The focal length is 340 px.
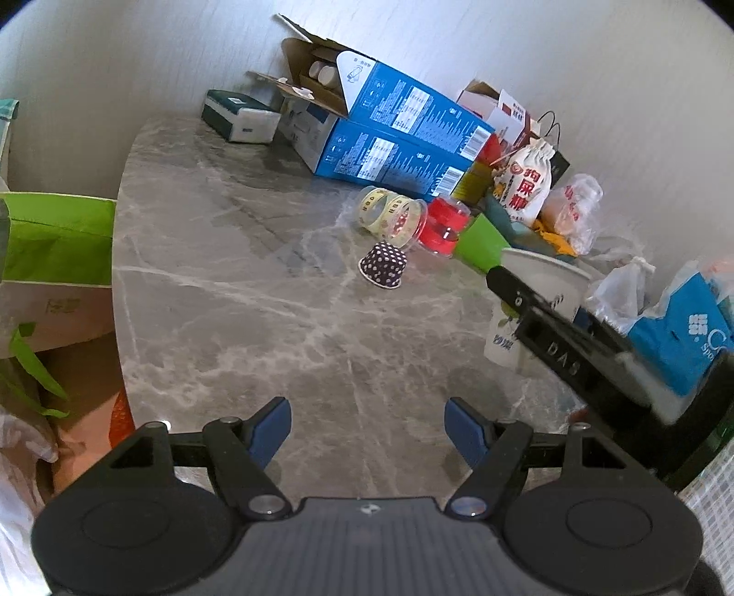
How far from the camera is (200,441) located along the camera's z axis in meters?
0.089

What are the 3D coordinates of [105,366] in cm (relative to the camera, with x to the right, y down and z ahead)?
(-38.4, 6.2, 39.4)

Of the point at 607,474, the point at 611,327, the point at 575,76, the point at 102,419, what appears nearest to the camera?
the point at 607,474

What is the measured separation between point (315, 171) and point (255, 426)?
47.3cm

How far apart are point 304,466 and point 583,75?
134.5 cm

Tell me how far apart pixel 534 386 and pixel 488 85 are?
81.4cm

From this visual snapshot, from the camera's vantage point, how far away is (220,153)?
1.395ft

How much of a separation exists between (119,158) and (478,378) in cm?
71.1

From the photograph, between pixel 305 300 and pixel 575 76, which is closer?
pixel 305 300

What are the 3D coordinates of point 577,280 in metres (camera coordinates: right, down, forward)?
(0.136, -0.028, 0.189)

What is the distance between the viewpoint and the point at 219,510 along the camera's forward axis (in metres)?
0.054

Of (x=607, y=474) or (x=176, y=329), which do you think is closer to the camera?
(x=607, y=474)

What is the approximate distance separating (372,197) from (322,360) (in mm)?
233

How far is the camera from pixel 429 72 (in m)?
0.670

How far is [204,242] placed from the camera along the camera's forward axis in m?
0.281

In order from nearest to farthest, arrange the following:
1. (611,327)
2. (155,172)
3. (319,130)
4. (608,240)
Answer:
1. (611,327)
2. (155,172)
3. (319,130)
4. (608,240)

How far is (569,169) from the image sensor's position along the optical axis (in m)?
0.908

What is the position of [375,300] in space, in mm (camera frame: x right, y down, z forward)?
(8, -24, 330)

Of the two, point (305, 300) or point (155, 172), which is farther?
point (155, 172)

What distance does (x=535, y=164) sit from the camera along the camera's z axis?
22.60 inches

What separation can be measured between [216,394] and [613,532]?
0.204m

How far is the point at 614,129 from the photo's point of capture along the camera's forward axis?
28.94 inches

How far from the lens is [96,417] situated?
369 millimetres
